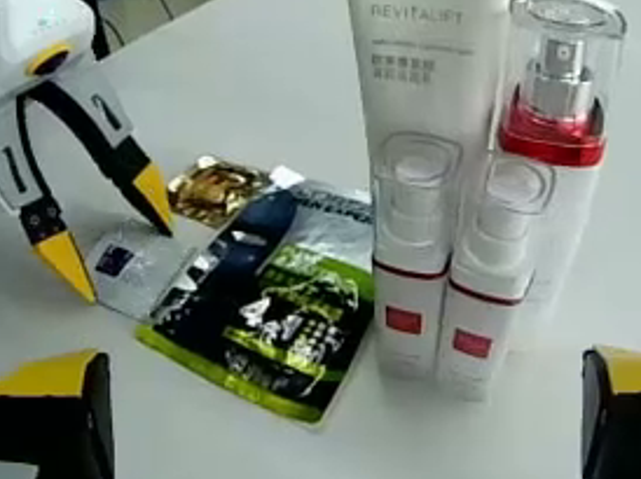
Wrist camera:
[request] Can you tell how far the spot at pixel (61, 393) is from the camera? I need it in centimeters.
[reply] It's 9.3 cm away.
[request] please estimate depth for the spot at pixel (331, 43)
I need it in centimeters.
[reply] Roughly 52.6 cm.
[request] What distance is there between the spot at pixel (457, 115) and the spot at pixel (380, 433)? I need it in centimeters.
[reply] Best guess: 14.3 cm.
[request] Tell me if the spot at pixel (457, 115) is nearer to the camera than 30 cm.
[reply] Yes
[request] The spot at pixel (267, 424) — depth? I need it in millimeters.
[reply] Roughly 223 mm.
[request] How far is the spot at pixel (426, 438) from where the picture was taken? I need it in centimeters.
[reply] Roughly 20.8 cm from the viewpoint.
